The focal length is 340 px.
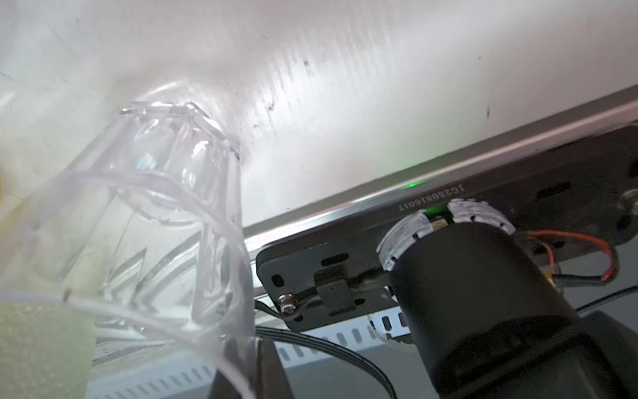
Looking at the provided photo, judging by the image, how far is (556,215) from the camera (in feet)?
0.67

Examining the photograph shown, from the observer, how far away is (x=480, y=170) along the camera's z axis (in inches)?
7.76

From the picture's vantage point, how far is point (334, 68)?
144mm

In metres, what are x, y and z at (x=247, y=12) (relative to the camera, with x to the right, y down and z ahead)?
(-0.028, -0.067, 0.123)

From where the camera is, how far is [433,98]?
162 mm

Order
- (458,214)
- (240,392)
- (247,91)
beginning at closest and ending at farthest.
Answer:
1. (240,392)
2. (247,91)
3. (458,214)

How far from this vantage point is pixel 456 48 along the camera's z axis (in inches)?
5.92

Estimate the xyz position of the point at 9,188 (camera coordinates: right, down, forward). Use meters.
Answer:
(-0.155, -0.004, 0.143)

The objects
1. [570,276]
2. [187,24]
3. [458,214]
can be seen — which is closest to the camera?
[187,24]

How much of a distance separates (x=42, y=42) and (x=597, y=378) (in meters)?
0.20

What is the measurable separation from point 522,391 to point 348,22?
0.385 feet

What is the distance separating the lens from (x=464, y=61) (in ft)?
0.51

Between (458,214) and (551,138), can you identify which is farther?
(551,138)

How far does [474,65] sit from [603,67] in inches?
2.20

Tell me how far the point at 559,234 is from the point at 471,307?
0.12 meters

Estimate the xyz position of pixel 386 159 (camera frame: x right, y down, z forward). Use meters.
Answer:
(0.031, -0.019, 0.177)

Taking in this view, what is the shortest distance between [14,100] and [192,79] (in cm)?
7.8

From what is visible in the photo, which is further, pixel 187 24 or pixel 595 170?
pixel 595 170

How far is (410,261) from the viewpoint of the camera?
0.15 meters

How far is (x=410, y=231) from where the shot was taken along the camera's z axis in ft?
0.52

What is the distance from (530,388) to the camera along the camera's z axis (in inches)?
3.56

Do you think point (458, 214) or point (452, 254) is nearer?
point (452, 254)

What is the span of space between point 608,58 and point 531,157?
0.152ft
